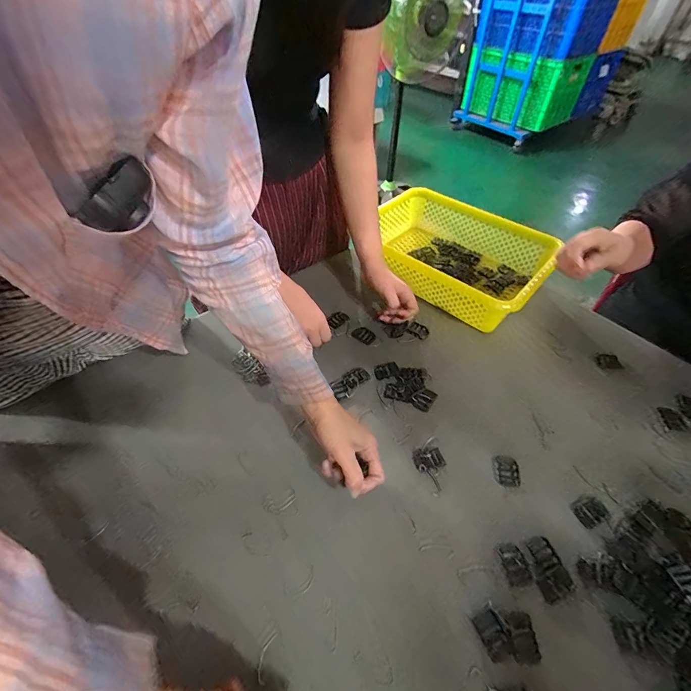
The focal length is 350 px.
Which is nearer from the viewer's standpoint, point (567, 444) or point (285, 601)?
point (285, 601)

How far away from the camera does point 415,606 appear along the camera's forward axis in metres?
0.367

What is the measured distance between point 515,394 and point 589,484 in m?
0.149

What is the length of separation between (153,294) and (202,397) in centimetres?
17.3

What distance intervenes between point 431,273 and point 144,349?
1.641 ft

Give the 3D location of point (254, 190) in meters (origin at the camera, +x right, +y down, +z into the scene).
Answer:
(-0.080, -0.137, 0.312)

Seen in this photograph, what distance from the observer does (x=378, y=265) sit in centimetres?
59.1

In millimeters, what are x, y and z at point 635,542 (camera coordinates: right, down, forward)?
(331, 226, 403)

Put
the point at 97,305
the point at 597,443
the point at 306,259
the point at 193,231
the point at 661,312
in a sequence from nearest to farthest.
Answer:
the point at 193,231, the point at 97,305, the point at 597,443, the point at 306,259, the point at 661,312

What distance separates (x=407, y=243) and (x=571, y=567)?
2.133ft

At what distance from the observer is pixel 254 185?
311mm

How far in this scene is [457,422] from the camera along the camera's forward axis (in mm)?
509

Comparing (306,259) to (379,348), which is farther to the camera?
(306,259)

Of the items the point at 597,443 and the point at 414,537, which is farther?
the point at 597,443

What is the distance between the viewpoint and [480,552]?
1.306 ft

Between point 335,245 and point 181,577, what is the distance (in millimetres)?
611

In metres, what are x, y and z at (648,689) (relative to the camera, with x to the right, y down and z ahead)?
(0.280, 0.318, 0.325)

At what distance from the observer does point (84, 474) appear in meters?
0.444

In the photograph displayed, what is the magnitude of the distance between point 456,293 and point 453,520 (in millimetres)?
354

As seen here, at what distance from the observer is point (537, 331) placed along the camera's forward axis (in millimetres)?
628

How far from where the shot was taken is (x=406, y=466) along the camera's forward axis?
0.462m

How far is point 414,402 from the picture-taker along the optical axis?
52.5 cm

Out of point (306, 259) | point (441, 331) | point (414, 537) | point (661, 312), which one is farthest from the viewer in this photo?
point (661, 312)
